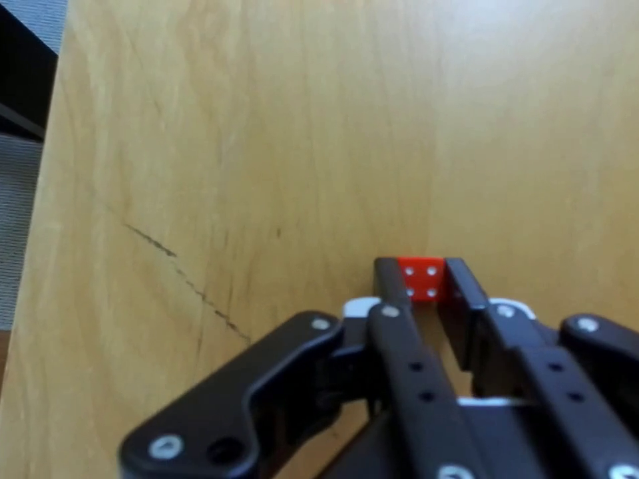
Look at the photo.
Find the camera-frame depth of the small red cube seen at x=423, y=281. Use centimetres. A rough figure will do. About 17 centimetres
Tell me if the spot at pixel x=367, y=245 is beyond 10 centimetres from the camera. Yep
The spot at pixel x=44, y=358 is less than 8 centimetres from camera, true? Nope
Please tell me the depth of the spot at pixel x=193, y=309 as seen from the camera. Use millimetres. About 176 millimetres
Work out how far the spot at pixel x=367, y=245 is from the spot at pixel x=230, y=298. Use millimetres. About 53 millimetres
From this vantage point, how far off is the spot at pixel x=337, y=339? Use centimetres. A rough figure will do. About 12 centimetres
